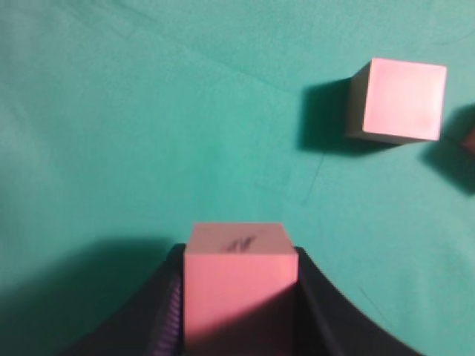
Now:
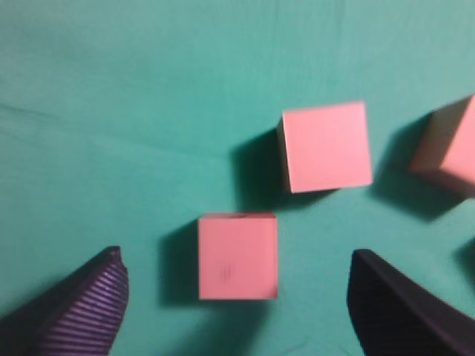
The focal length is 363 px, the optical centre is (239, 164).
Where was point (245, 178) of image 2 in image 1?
[311, 118]
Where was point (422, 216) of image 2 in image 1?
[464, 189]
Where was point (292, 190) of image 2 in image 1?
[364, 130]
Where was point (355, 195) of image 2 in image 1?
[408, 157]
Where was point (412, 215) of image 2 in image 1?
[454, 186]
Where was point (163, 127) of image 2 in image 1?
[247, 54]
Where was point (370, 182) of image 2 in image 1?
[436, 139]
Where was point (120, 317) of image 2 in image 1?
on the gripper
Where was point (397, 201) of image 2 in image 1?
[444, 171]
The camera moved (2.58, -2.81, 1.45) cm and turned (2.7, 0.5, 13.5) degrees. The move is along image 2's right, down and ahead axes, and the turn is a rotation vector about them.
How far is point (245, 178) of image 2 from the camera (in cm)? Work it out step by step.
Match in image 1: (311, 118)
Lens distortion: small
With the camera's turn undone = (311, 118) rotated by (-2.7, -0.5, -13.5) degrees = (297, 120)
Shift in y = 120 - 178 = -58 px
Pixels from centre = 120 - 164 = -44 px
Depth = (focal length · move down - pixels from centre · move ahead) / shift = (363 · (-2.81) - (-44) · 1.45) / (-58) = (-1020.03 - (-63.8)) / (-58) = -956.23 / (-58) = 16.5 cm
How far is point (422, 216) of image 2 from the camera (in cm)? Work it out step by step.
Match in image 1: (464, 189)
Lens distortion: small
With the camera's turn undone = (464, 189) rotated by (-2.7, -0.5, -13.5) degrees = (461, 153)
Shift in y = 153 - 216 = -63 px
Pixels from centre = 153 - 164 = -11 px
Depth = (focal length · move down - pixels from centre · move ahead) / shift = (363 · (-2.81) - (-11) · 1.45) / (-63) = (-1020.03 - (-15.95)) / (-63) = -1004.08 / (-63) = 15.9 cm
